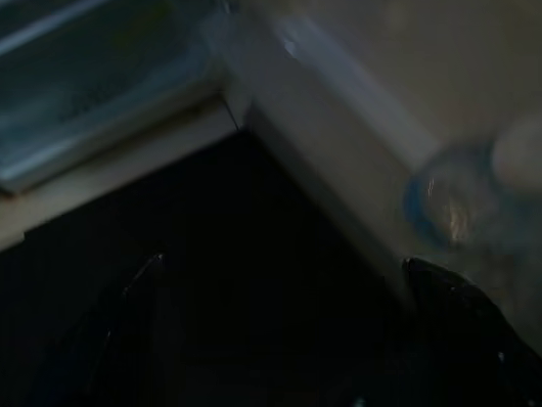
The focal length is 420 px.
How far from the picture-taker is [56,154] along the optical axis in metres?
0.733

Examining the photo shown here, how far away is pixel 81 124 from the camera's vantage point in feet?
2.330

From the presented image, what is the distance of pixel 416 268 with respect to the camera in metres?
0.109

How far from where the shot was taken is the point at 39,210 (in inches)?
28.71

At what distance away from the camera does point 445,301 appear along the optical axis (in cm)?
9.7

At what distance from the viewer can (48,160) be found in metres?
0.735

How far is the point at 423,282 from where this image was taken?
4.10 inches
